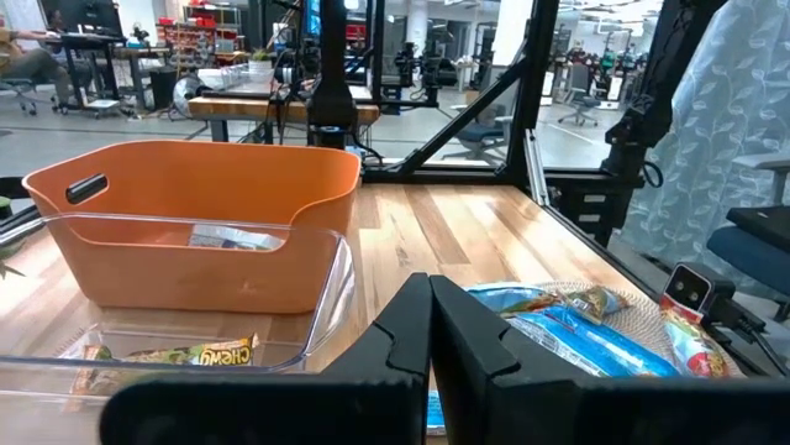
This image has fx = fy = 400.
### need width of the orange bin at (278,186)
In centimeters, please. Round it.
24cm

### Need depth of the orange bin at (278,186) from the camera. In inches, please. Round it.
20in

